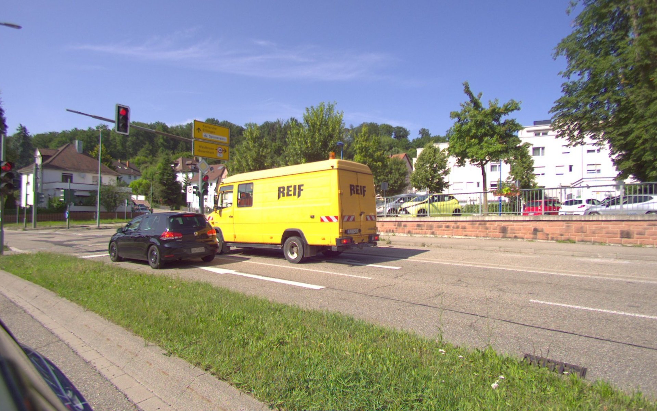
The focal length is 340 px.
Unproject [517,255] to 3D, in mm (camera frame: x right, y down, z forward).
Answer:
(5691, 1465, 10007)

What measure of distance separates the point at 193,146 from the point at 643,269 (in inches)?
731

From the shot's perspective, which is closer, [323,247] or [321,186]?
[321,186]

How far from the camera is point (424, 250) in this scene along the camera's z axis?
38.0 ft

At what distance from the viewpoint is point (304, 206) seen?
9.34 metres

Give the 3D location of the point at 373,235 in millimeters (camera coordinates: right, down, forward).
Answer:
(1430, 858, 9739)

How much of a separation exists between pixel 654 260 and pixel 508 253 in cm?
332

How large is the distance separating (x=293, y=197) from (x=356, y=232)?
203 cm

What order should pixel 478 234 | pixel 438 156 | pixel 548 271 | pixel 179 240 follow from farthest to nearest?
pixel 438 156, pixel 478 234, pixel 179 240, pixel 548 271

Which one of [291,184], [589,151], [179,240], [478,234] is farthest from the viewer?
[589,151]

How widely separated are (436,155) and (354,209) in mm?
33074

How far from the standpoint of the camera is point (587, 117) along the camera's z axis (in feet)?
85.3

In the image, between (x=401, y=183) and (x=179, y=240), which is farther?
(x=401, y=183)

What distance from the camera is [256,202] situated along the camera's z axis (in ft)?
34.7

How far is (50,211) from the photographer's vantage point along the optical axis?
43059mm

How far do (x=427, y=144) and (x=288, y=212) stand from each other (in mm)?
33996

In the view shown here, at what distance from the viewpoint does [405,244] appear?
13.5 meters

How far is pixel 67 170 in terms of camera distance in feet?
170

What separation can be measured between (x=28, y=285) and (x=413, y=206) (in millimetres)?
14163

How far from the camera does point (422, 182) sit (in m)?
39.1

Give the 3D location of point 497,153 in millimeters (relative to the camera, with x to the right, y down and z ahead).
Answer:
(7635, -2149, 15021)

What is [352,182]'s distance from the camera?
30.2 ft
